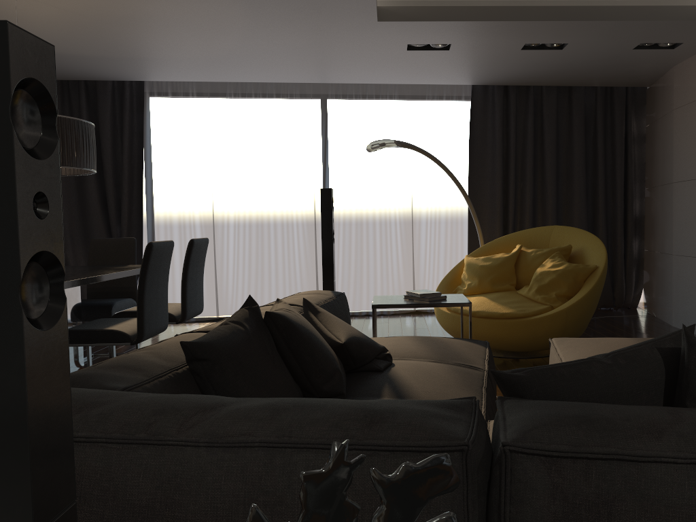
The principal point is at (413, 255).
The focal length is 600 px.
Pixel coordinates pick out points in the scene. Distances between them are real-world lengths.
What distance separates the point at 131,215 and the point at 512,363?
170 inches

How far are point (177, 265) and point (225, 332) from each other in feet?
16.9

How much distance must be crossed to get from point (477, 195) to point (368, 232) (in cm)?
130

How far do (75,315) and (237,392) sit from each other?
3.16 m

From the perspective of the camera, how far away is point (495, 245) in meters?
5.53

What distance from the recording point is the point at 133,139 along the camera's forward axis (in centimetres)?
625

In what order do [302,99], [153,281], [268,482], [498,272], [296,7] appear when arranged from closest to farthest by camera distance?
1. [268,482]
2. [153,281]
3. [296,7]
4. [498,272]
5. [302,99]

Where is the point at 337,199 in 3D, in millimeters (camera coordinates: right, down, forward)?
(-856, -624, 6710)

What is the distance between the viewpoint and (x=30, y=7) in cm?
392

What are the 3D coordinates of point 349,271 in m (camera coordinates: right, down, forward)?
(-0.73, 0.19, 6.73)

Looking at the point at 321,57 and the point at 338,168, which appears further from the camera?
the point at 338,168

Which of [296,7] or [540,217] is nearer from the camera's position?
[296,7]

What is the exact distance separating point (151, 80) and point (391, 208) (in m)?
2.77

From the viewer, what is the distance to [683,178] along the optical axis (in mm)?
5564

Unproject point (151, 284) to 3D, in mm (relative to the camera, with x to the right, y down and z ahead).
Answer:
(-1486, 166, 3383)

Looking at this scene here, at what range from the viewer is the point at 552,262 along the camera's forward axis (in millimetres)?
4752

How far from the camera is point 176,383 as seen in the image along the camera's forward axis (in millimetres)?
1588

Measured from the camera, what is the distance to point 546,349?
447 cm

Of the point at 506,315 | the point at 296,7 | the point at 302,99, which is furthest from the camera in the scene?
the point at 302,99

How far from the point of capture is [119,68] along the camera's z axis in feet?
17.9

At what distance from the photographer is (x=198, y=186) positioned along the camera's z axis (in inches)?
256

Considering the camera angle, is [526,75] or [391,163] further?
[391,163]

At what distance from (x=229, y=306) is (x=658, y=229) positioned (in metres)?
4.70
